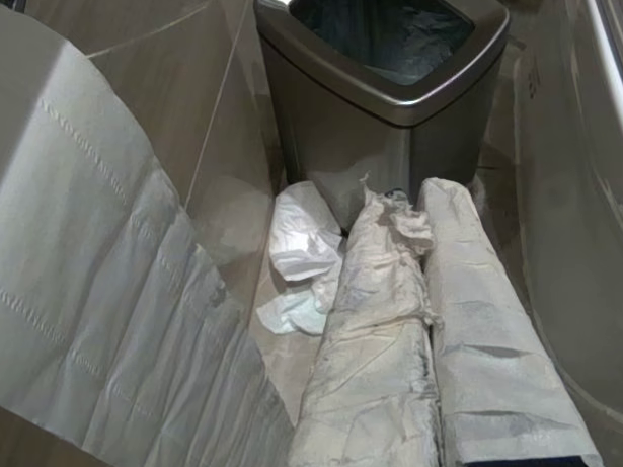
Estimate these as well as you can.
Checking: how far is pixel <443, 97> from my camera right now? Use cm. About 59.3cm
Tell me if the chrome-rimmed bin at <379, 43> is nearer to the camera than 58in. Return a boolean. True
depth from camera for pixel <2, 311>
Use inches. About 6.9in
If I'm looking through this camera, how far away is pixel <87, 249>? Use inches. About 8.2in
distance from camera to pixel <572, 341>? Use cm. About 68.7cm
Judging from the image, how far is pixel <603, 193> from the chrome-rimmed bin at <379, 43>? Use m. About 0.380m
